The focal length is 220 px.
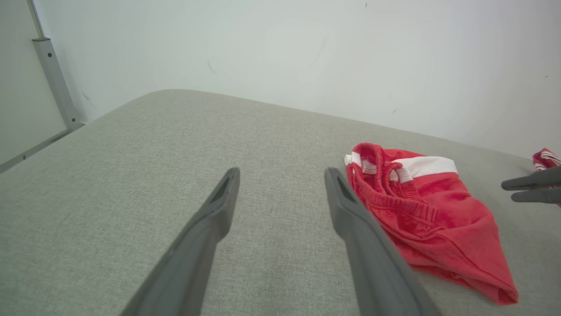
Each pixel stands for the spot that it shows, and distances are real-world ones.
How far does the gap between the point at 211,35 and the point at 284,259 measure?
595 mm

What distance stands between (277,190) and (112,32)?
0.706 m

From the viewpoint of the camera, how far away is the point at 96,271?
6.35 inches

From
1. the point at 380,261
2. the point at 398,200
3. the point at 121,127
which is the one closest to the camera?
the point at 380,261

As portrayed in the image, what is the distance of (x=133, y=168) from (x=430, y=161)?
359mm

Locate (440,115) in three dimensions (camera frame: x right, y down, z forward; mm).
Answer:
(484, -109, 623)

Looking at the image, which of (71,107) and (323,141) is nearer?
(323,141)

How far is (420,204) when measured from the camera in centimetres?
17.8

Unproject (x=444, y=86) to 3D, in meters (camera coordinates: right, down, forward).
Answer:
(0.465, -0.183, 0.580)

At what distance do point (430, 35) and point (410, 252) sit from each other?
580 mm

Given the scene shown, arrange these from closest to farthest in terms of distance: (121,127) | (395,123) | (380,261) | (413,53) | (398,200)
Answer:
(380,261) < (398,200) < (121,127) < (413,53) < (395,123)

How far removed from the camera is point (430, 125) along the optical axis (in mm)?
643

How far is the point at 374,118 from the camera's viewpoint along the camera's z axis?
2.131 ft

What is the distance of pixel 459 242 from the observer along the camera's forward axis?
0.557ft

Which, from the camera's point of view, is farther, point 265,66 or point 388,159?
point 265,66

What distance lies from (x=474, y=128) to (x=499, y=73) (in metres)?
0.168

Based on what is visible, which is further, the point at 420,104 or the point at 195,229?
the point at 420,104

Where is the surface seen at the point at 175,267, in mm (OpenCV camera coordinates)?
(-28, 32, 57)

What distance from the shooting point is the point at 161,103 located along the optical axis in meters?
0.402

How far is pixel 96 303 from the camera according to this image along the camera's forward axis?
0.482 feet

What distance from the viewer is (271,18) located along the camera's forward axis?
54.0 centimetres

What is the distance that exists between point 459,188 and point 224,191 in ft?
0.923

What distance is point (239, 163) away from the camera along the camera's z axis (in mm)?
268
